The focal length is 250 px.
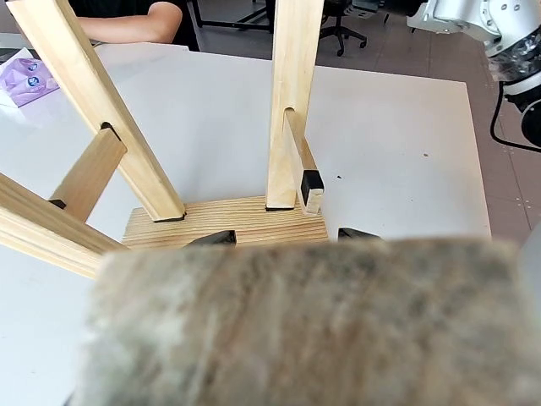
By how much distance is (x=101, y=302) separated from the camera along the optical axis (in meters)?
0.063

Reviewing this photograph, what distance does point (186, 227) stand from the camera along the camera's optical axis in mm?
271

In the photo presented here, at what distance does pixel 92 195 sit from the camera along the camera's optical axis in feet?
0.564

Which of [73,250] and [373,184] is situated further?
[373,184]

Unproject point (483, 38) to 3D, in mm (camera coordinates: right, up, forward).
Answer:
(222, 198, 277)

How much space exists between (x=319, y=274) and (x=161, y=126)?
51.8 centimetres

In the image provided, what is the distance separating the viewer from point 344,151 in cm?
42.2

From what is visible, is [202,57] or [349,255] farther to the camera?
[202,57]

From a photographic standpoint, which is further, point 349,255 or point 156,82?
point 156,82

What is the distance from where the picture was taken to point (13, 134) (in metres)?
0.488

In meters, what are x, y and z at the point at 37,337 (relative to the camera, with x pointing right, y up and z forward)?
(-0.232, -0.113, 0.243)

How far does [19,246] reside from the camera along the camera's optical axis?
134 millimetres

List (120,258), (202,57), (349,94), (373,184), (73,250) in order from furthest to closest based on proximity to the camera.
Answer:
(202,57) → (349,94) → (373,184) → (73,250) → (120,258)

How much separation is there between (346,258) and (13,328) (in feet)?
1.137

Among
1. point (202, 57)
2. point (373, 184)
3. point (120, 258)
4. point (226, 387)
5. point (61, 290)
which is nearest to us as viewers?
point (226, 387)

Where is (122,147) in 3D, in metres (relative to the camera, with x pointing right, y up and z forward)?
(-0.128, 0.059, 0.209)

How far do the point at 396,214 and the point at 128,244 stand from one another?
12.28 inches

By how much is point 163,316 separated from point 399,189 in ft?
1.196

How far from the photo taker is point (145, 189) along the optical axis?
0.250 m

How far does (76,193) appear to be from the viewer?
0.161 meters

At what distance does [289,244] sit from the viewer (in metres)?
0.080

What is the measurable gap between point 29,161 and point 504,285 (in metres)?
0.613

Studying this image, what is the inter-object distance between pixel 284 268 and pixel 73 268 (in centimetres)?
15.8
